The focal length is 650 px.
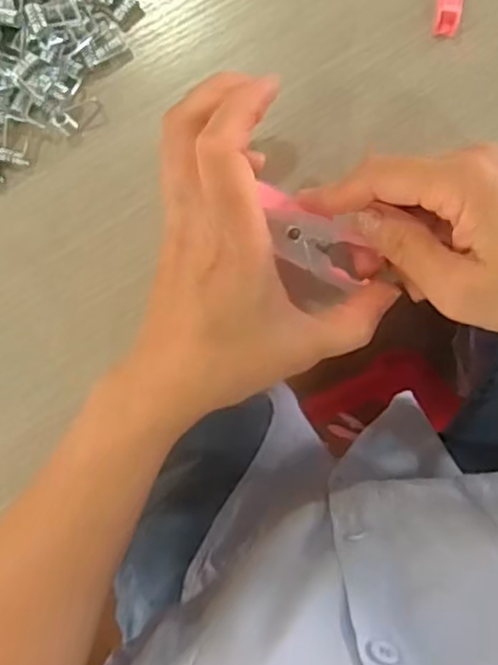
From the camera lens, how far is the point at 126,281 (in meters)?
0.325

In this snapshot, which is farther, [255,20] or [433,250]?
[255,20]

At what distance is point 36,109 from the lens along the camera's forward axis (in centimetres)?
31.6

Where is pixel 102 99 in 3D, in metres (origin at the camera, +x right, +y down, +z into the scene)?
(-0.071, -0.115, 0.317)

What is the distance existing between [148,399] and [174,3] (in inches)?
7.61

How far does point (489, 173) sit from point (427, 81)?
0.093 metres

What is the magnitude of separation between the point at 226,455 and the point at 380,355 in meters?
0.613

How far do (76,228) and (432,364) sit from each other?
0.787 meters

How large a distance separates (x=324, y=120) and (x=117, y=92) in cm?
10.3

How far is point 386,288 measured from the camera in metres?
0.279

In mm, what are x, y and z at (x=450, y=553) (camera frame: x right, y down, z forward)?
(86, 92, 281)

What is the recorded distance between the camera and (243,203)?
24.7cm

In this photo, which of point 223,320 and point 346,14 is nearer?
point 223,320

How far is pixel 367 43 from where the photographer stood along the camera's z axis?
0.305m

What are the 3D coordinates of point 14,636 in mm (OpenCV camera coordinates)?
(-91, 119, 283)

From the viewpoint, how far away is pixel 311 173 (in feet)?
1.016

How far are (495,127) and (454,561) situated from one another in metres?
0.197

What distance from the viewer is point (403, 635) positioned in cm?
26.8

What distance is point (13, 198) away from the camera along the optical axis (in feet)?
1.068

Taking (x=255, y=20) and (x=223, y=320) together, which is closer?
(x=223, y=320)

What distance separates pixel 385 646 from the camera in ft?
0.862
